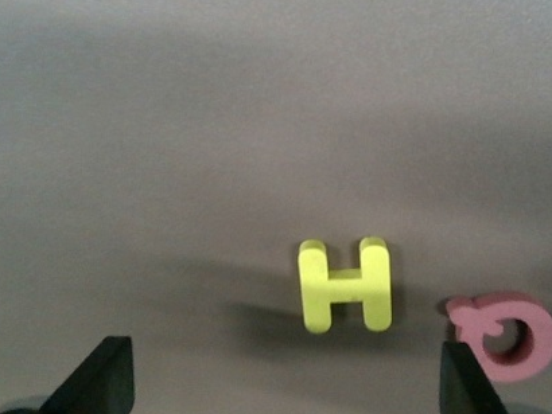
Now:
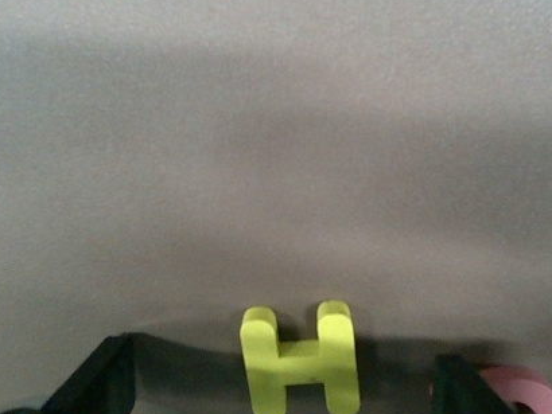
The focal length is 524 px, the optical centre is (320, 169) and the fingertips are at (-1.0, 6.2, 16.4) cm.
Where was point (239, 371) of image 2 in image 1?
[294, 290]
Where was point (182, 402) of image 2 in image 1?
[243, 315]
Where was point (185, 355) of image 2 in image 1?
[249, 275]
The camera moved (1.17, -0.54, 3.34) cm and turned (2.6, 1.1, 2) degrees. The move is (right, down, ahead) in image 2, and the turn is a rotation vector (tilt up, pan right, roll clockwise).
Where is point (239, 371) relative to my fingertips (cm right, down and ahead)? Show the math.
In image 1: (294, 290)
Lens distortion: small
Without the rotation = (294, 290) rotated by (-2.6, -1.1, -2) degrees = (288, 316)
Shift in y = 316 - 371 = -55 px
Pixels from centre = 316 - 169 = 147 px
Depth = (focal length * move down - pixels from centre * move ahead) / shift = (524 * (-0.54) - 147 * 3.34) / (-55) = (-282.96 - 490.98) / (-55) = -773.94 / (-55) = 14.1 cm
Right of the camera = (x - centre x) * depth / focal length = (239 - 320) * 14.1 / 524 = -2.2 cm
Down from the camera = (y - centre y) * depth / focal length = (371 - 169) * 14.1 / 524 = 5.4 cm
From the fingertips = (right, down, depth) - fingertips = (-2.2, 5.4, 14.1) - (-1.0, 6.2, 16.4) = (-1.2, -0.8, -2.3) cm
Between the fingers? yes
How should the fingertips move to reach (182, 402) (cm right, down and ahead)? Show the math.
In image 1: (243, 315)
Lens distortion: small
Without the rotation = (243, 315) rotated by (-2.6, -1.1, -2) degrees = (237, 344)
Shift in y = 344 - 402 = -58 px
Pixels from centre = 344 - 169 = 175 px
Depth = (focal length * move down - pixels from centre * move ahead) / shift = (524 * (-0.54) - 175 * 3.34) / (-58) = (-282.96 - 584.5) / (-58) = -867.46 / (-58) = 15.0 cm
Right of the camera = (x - centre x) * depth / focal length = (182 - 320) * 15.0 / 524 = -4.0 cm
Down from the camera = (y - centre y) * depth / focal length = (402 - 169) * 15.0 / 524 = 6.7 cm
From the fingertips = (right, down, depth) - fingertips = (-4.0, 6.7, 15.0) - (-1.0, 6.2, 16.4) = (-3.0, 0.5, -1.4) cm
Between the fingers? maybe
